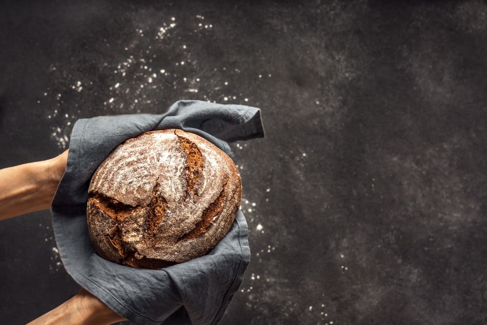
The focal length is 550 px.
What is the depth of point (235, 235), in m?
0.812
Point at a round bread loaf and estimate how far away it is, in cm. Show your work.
Position in the image: (162, 200)
Opposite edges: (89, 232), (235, 166)
Size in pixels = √((235 - 89)² + (232 - 166)²) = 160 px
Physical size ≈ 22.5 cm
Distance = focal length · physical size / size in pixels = 550 · 22.5 / 160 = 77.3 cm
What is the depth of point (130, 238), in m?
0.759
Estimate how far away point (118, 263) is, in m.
0.783
